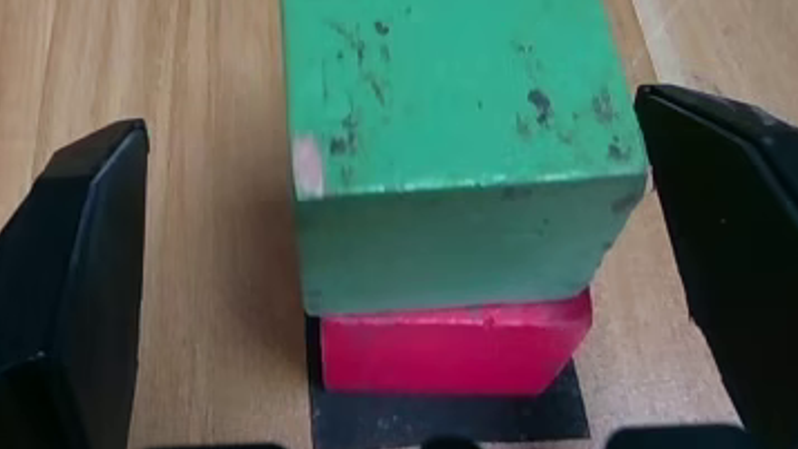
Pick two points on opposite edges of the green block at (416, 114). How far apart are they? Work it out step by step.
Real size ~ 3.9 cm
Edge pixels: (289, 124), (628, 100)
Apparent size = sqrt((628 - 289)**2 + (124 - 100)**2) = 340 px
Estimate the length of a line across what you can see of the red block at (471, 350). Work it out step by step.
Real size ~ 4.1 cm
Edge pixels: (323, 366), (579, 340)
Apparent size = sqrt((579 - 323)**2 + (366 - 340)**2) = 257 px
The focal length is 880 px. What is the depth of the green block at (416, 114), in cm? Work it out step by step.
Depth = focal length * real size / apparent size = 880 * 3.9 / 340 = 10.1 cm
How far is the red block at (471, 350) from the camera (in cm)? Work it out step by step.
Depth = focal length * real size / apparent size = 880 * 4.1 / 257 = 14.0 cm
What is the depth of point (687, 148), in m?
0.108
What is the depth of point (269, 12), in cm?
21.1
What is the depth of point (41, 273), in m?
0.086
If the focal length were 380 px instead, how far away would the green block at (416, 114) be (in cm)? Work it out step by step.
Depth = focal length * real size / apparent size = 380 * 3.9 / 340 = 4.4 cm
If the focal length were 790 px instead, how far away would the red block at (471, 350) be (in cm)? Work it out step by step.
Depth = focal length * real size / apparent size = 790 * 4.1 / 257 = 12.6 cm
